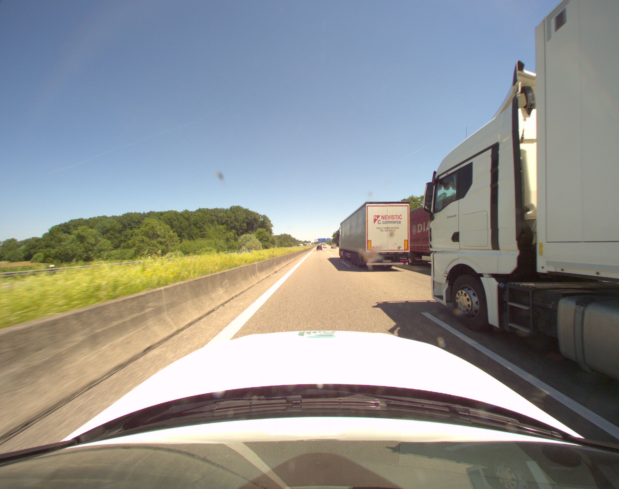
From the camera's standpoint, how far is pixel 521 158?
304 cm

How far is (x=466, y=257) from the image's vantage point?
414 centimetres

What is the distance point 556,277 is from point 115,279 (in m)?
6.27

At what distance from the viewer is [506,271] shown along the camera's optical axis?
10.6ft

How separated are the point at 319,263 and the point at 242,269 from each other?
13596 mm

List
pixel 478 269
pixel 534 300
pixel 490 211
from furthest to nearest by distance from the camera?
pixel 478 269 > pixel 490 211 > pixel 534 300

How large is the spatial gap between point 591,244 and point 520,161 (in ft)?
4.37

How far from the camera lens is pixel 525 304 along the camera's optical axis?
118 inches

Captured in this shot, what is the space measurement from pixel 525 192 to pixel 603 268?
1194 mm

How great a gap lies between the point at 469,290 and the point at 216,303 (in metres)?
5.59

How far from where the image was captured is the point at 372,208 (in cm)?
1214

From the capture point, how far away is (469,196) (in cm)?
406

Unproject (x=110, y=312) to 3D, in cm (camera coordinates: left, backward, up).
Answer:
(271, -308, -91)

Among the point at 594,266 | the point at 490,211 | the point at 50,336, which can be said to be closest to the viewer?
the point at 594,266

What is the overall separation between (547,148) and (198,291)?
20.9 ft

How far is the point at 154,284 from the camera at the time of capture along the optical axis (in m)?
4.39

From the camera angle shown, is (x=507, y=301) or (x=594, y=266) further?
(x=507, y=301)

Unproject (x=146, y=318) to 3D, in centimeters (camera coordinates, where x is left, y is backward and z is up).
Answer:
(267, -370, -119)

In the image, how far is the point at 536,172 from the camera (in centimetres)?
282

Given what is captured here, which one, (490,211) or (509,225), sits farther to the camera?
(490,211)

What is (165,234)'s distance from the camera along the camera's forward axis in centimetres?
6919

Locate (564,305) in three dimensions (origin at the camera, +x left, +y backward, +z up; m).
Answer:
(-2.70, -2.50, -0.66)

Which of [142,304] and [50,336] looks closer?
[50,336]
